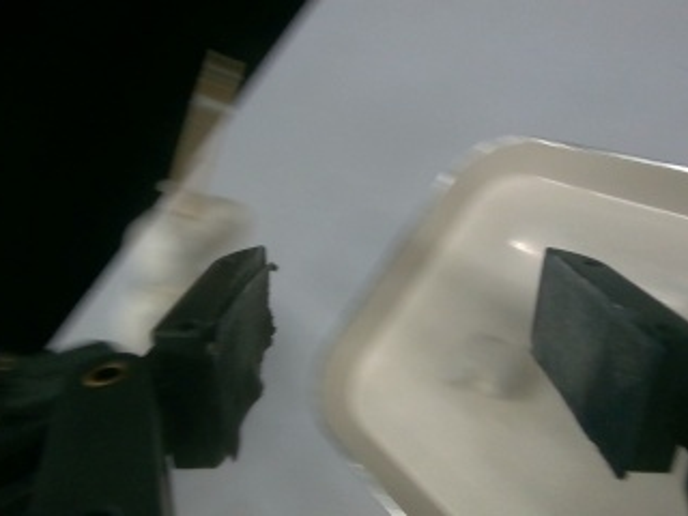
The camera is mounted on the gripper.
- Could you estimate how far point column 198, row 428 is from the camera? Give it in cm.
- 7 centimeters
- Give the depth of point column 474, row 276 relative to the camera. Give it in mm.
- 203 millimeters
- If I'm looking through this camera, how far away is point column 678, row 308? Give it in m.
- 0.15 meters
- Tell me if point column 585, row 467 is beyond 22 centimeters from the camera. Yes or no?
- No
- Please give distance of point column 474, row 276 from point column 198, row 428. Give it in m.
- 0.15 meters
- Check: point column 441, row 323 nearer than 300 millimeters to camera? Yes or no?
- Yes
